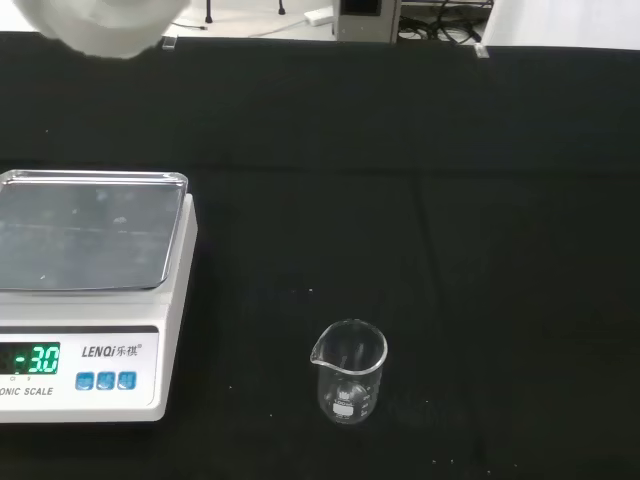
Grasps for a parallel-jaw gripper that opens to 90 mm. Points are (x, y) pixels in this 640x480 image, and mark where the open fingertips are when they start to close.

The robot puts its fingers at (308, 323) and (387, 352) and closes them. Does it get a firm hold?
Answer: No

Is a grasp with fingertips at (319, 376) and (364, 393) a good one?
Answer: No

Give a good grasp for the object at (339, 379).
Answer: [[299, 357], [396, 373]]

